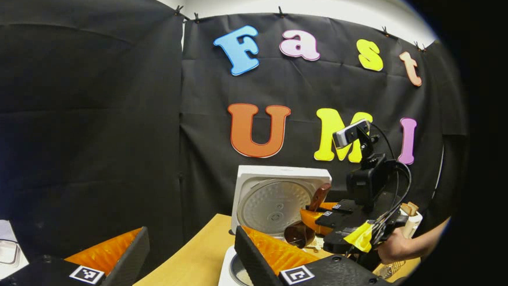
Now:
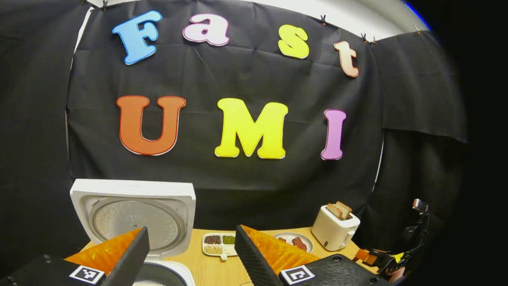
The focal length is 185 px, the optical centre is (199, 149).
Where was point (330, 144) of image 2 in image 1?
[405, 150]
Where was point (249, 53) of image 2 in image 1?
[338, 67]
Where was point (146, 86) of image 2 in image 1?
[254, 95]
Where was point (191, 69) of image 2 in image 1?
[291, 81]
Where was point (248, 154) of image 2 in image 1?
[341, 158]
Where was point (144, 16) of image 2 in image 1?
[240, 30]
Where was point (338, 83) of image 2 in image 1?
[408, 93]
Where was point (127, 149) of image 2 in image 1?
[237, 152]
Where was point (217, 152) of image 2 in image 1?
[316, 156]
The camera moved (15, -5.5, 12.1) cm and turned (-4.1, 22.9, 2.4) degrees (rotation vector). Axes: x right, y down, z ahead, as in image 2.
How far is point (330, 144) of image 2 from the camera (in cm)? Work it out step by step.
Match in image 1: (405, 150)
Lens distortion: too large to triangulate
Estimated depth ≈ 76.7 cm
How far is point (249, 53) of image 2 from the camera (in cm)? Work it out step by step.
Match in image 1: (338, 67)
Lens distortion: too large to triangulate
Estimated depth ≈ 73.9 cm
